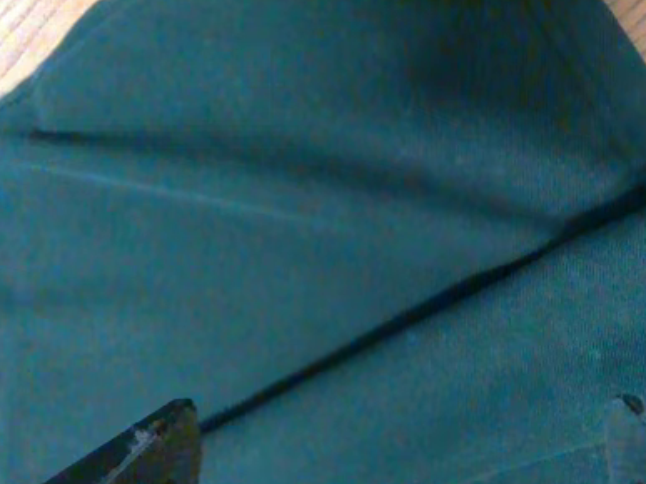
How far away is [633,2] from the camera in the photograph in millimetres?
151

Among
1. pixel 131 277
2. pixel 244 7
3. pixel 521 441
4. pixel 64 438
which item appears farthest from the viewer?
pixel 64 438

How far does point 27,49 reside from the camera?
0.26 metres

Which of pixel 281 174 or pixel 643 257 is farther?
pixel 281 174

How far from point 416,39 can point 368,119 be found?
0.104 feet

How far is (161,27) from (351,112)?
0.09m

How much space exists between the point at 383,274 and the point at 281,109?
0.07m

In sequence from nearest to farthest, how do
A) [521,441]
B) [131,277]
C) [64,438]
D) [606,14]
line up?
[606,14] < [521,441] < [131,277] < [64,438]

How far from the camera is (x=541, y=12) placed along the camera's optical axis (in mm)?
163

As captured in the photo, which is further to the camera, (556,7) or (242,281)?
(242,281)

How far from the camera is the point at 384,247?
197mm

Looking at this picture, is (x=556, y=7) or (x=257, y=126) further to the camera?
(x=257, y=126)

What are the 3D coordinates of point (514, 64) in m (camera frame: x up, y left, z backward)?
(0.058, -0.062, -0.168)

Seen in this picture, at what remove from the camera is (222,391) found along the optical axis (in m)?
0.24

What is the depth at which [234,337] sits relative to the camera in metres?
0.23

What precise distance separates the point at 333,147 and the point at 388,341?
0.07m

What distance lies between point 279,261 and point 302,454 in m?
0.08

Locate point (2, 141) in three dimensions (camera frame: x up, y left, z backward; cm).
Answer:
(4.7, 14.7, -27.2)

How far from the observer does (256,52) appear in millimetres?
208

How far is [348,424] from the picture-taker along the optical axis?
21.4 cm

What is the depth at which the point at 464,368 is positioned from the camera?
0.623 ft

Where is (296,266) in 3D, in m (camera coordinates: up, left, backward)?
(-0.009, 0.010, -0.214)

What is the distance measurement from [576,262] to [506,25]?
80mm
